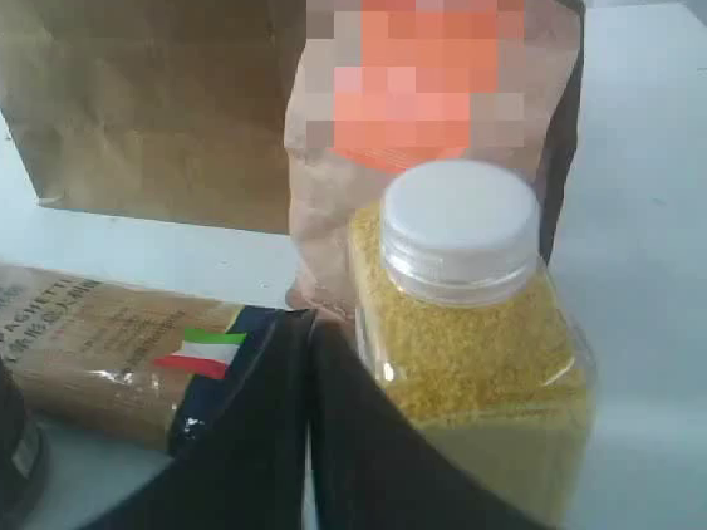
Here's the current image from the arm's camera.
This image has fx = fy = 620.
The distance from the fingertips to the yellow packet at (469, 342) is 57 mm.
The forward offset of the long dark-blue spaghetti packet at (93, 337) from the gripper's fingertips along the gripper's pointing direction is 200 mm.
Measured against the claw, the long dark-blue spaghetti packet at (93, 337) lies left.
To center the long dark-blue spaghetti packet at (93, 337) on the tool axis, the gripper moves 116 mm left and 118 mm down.
